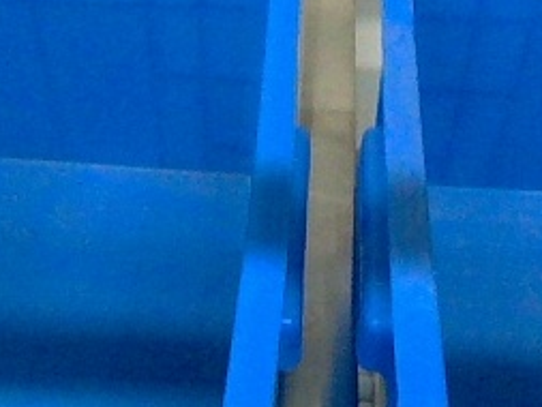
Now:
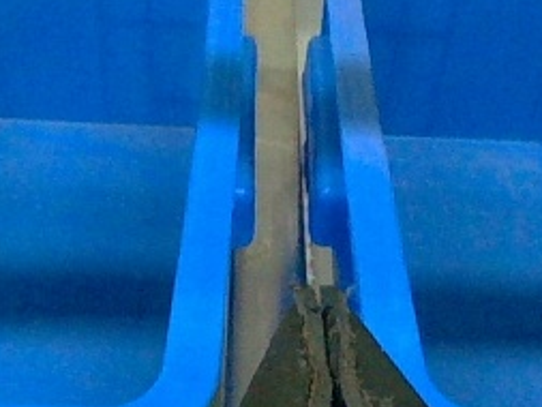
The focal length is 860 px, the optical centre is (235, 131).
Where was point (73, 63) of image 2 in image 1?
[129, 113]
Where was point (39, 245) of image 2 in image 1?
[94, 302]
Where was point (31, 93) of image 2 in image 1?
[87, 139]
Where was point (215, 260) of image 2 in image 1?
out of view
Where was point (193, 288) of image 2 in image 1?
out of view
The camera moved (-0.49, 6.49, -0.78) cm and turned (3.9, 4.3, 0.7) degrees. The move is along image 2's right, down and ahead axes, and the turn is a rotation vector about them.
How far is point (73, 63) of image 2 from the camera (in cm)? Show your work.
Match in image 1: (129, 113)
Lens distortion: small
Corrected for the turn = (129, 113) rotated by (-3.9, -4.3, -0.7) degrees = (63, 173)
Disparity in y = 173 − 63 = 110 px
Pixels from centre = 173 − 131 = 42 px
Depth = (focal length × move down − pixels from centre × move ahead) ÷ disparity = (860 × 6.49 − 42 × (-0.78)) ÷ 110 = (5581.4 − (-32.76)) ÷ 110 = 5614.16 ÷ 110 = 51.0 cm
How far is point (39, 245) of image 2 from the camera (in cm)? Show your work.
Match in image 1: (94, 302)
Lens distortion: small
Corrected for the turn = (94, 302) rotated by (-3.9, -4.3, -0.7) degrees = (26, 369)
Disparity in y = 369 − 245 = 124 px
Pixels from centre = 369 − 131 = 238 px
Depth = (focal length × move down − pixels from centre × move ahead) ÷ disparity = (860 × 6.49 − 238 × (-0.78)) ÷ 124 = (5581.4 − (-185.64)) ÷ 124 = 5767.04 ÷ 124 = 46.5 cm
